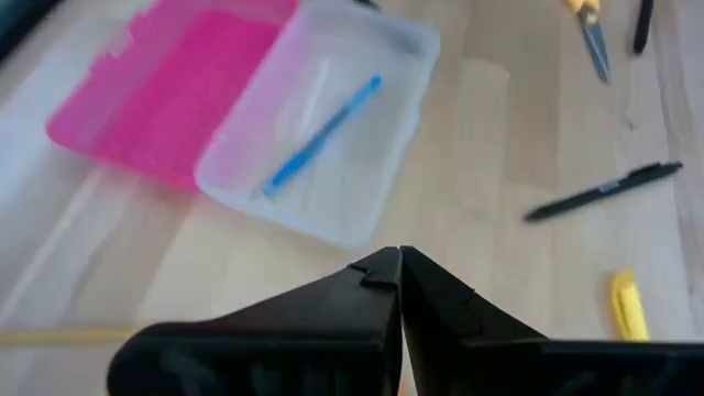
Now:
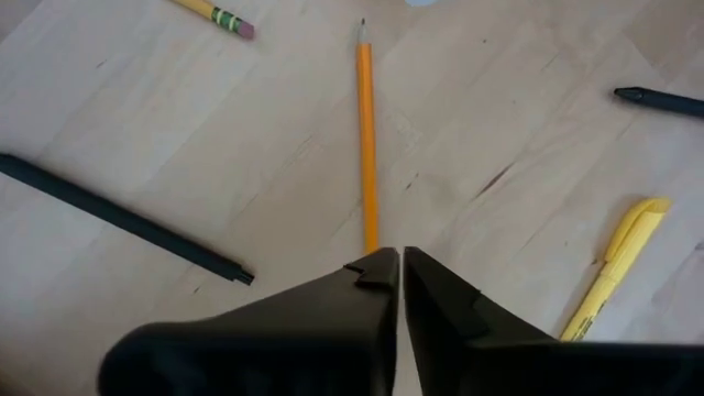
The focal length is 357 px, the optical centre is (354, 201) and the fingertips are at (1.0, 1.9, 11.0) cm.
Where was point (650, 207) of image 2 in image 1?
[622, 285]
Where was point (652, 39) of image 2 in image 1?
[523, 173]
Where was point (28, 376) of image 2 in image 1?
out of view
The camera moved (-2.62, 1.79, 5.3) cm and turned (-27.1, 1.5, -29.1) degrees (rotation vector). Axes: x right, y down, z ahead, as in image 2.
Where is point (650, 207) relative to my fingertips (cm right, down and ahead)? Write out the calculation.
In image 1: (622, 285)
Lens distortion: small
Without the rotation = (622, 285) rotated by (27.1, -1.5, 29.1) degrees = (561, 229)
Shift in x = 561 - 650 = -89 px
Pixels from centre = 561 - 354 = 207 px
Depth = (focal length * move right - pixels from centre * move ahead) / shift = (357 * (-2.62) - 207 * 5.3) / (-89) = (-935.34 - 1097.1) / (-89) = -2032.44 / (-89) = 22.8 cm
Right of the camera: about 19.1 cm
Down from the camera: about 0.4 cm
From the fingertips = (right, down, depth) - fingertips = (19.1, 0.4, 22.8) - (1.0, 1.9, 11.0) = (18.1, -1.5, 11.8) cm
Between the fingers? no
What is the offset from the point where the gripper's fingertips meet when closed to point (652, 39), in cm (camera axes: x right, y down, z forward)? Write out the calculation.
In image 1: (523, 173)
Lens distortion: small
Without the rotation = (523, 173) rotated by (27.1, -1.5, 29.1) degrees = (564, 91)
Shift in x = 564 - 652 = -88 px
Pixels from centre = 564 - 354 = 210 px
Depth = (focal length * move right - pixels from centre * move ahead) / shift = (357 * (-2.62) - 210 * 5.3) / (-88) = (-935.34 - 1113) / (-88) = -2048.34 / (-88) = 23.3 cm
Right of the camera: about 19.7 cm
Down from the camera: about -10.7 cm
From the fingertips = (right, down, depth) - fingertips = (19.7, -10.7, 23.3) - (1.0, 1.9, 11.0) = (18.7, -12.6, 12.3) cm
Between the fingers? no
